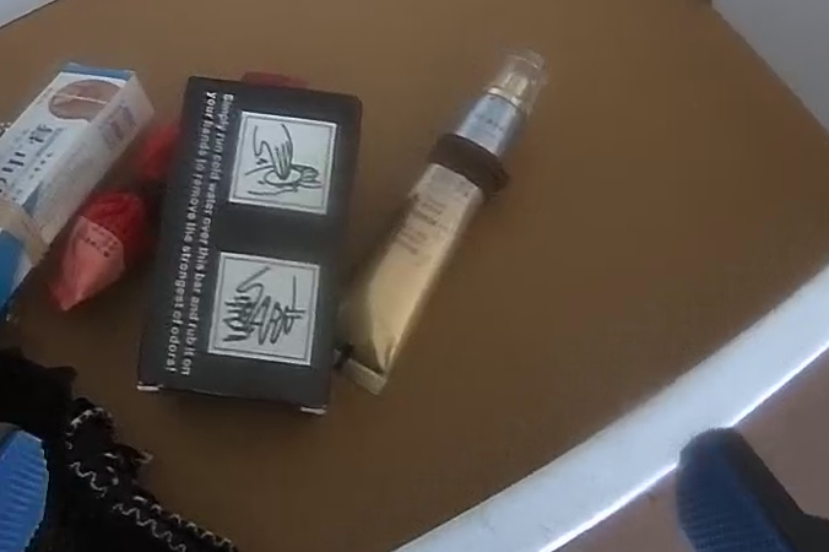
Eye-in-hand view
Suppose I mirror this picture across its horizontal axis. Would the red pouch then appear on the right or left?
A: left
B: right
A
After a horizontal flip of the picture, which one should I tell a viewer is the leftmost, the gold pump tube or the red pouch?
A: the gold pump tube
B: the red pouch
A
For someone facing the lens head-on, which arm, left or right, could reach the blue-and-white carton @ (23, 217) without crossing their body?
A: left
B: right
B
